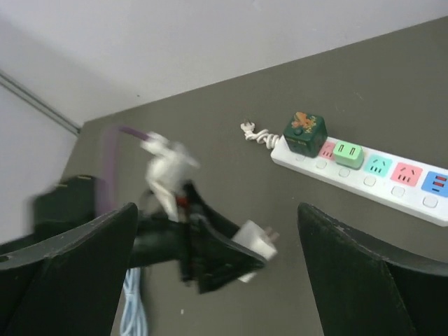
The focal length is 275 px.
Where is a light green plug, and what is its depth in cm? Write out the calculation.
Pixel: (348, 151)
Endpoints: (333, 149), (364, 160)
Size in pixels = sqrt((364 - 333)^2 + (160 - 149)^2) = 33 px
True size ≈ 5.0 cm
Distance = focal length * true size / size in pixels = 275 * 5.0 / 33 = 41.7 cm
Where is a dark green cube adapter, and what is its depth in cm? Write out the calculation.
Pixel: (305, 134)
Endpoints: (298, 154), (312, 114)
Size in pixels = sqrt((312 - 298)^2 + (154 - 114)^2) = 42 px
True size ≈ 7.5 cm
Distance = focal length * true size / size in pixels = 275 * 7.5 / 42 = 49.1 cm
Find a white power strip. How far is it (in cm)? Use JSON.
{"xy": [364, 175], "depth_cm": 44.7}
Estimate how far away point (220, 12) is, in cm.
60.4
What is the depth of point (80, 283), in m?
0.09
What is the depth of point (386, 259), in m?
0.07
